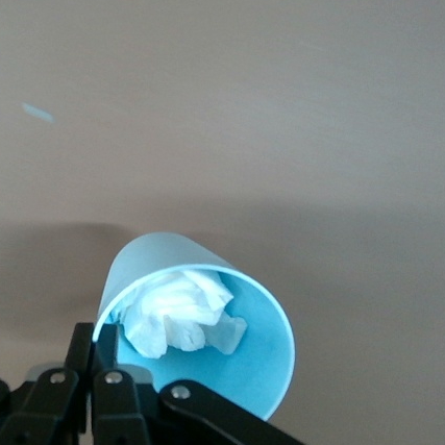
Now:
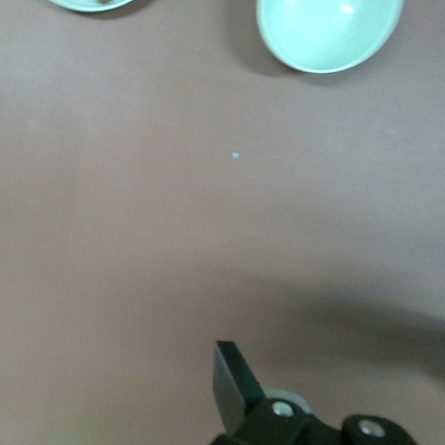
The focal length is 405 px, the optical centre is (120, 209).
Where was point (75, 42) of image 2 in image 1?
out of view
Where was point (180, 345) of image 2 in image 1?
out of view
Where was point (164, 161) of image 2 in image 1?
out of view
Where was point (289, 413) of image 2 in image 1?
on the gripper
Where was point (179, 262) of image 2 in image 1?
out of view
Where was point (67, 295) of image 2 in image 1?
out of view
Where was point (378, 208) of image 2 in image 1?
[326, 193]
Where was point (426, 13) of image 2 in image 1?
out of view
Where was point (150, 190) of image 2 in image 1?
out of view
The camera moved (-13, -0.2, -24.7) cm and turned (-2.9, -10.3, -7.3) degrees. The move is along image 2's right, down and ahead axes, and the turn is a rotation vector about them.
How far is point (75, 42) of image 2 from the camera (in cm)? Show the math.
Match in image 1: out of view, so can't triangulate
Estimated depth ~ 49.0 cm
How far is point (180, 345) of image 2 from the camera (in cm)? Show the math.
Match in image 1: out of view, so can't triangulate
Estimated depth ~ 55.1 cm
